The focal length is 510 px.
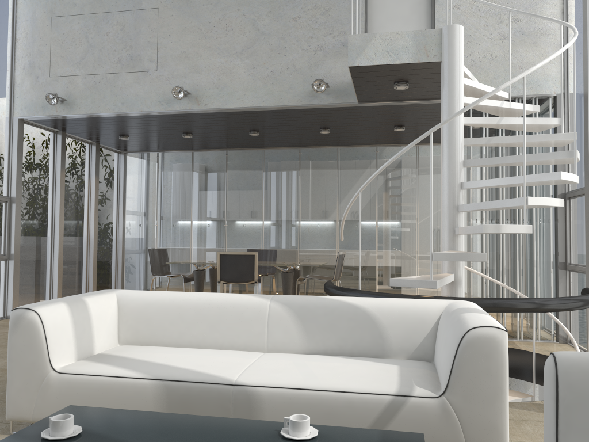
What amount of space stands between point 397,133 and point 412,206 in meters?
1.44

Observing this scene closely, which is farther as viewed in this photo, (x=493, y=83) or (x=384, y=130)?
(x=384, y=130)

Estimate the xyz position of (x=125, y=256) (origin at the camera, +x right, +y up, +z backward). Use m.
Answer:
(-3.16, -0.66, -9.51)

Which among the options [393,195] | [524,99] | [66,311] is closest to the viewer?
[66,311]

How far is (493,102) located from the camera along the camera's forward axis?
4.75m

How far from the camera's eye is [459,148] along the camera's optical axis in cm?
449

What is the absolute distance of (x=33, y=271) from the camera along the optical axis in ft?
24.0

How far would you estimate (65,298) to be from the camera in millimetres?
3097

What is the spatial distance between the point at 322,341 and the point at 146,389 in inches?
42.2

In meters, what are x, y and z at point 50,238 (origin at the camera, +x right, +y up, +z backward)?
(-3.67, -0.26, -7.68)

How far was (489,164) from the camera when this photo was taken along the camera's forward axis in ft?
14.3

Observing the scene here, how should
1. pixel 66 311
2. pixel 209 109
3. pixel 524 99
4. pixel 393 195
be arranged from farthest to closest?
pixel 393 195, pixel 209 109, pixel 524 99, pixel 66 311

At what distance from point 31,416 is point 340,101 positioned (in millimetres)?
4549

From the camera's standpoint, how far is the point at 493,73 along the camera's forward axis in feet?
18.7

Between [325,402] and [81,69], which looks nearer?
[325,402]

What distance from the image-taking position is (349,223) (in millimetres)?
8708

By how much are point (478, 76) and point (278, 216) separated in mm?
4266

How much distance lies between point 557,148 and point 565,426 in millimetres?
4608

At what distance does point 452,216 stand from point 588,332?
146 centimetres

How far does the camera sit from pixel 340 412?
2415mm

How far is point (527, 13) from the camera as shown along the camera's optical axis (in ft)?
16.6

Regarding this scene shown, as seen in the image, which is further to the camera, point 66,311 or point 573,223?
point 573,223

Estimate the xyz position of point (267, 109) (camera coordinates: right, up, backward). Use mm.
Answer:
(-328, 1371, -6253)
